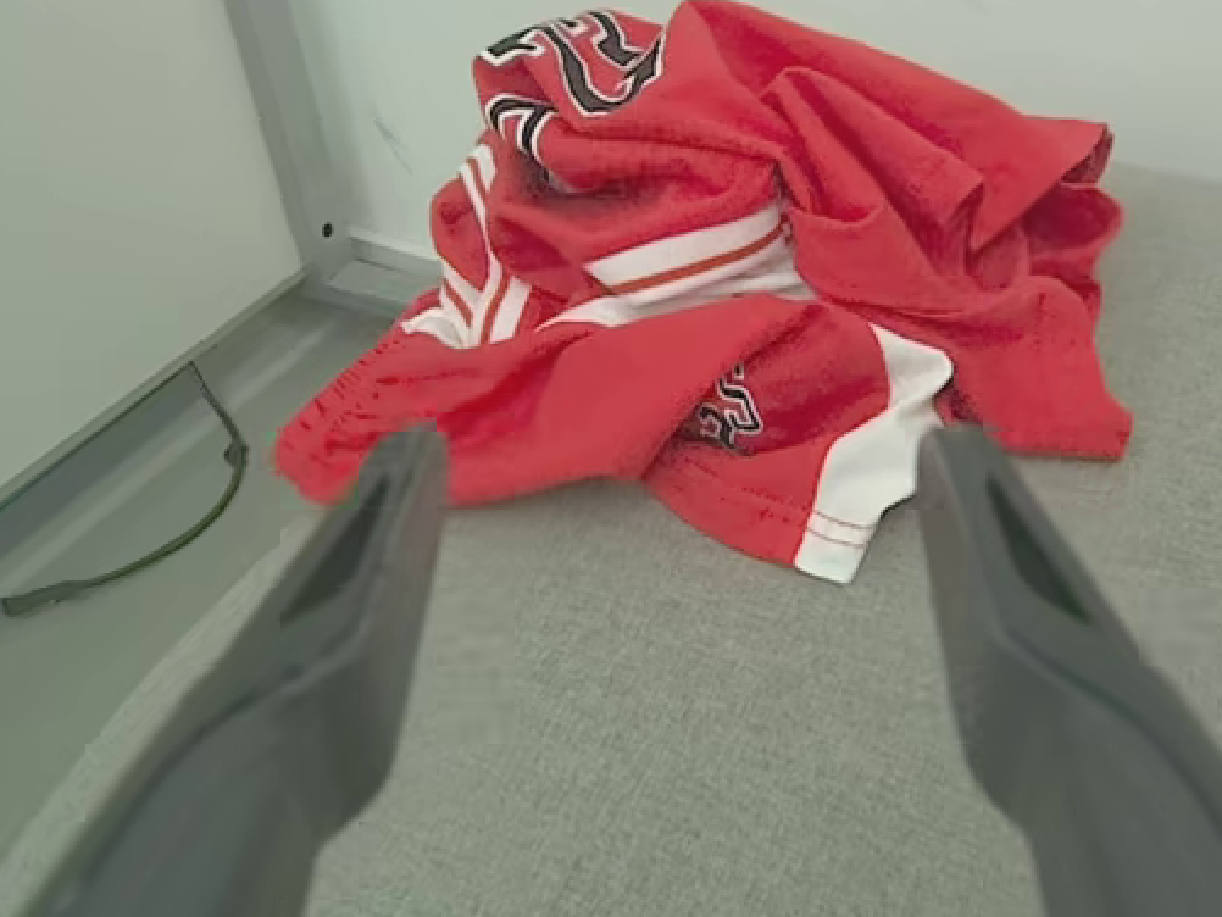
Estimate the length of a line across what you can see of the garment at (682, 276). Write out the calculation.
Actual size ≈ 21.4 cm
Endpoints: (433, 237), (1098, 342)
Size in pixels = √((1098 − 433)² + (342 − 237)²) = 673 px
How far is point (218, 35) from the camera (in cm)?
79.4
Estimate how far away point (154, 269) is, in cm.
80.1
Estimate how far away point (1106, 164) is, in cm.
46.3
